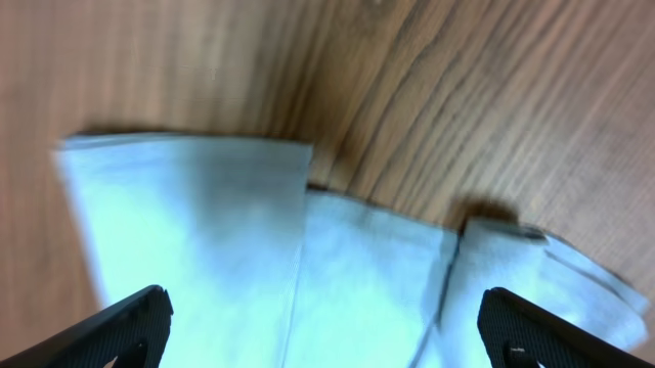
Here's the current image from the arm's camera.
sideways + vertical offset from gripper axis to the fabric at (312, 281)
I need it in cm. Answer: The in-plane displacement from the gripper axis to the fabric at (312, 281) amounts to 0.6cm left and 4.2cm down.
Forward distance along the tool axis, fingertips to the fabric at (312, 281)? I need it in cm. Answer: For the fingertips to be even with the fabric at (312, 281), the arm must advance 5.8cm.
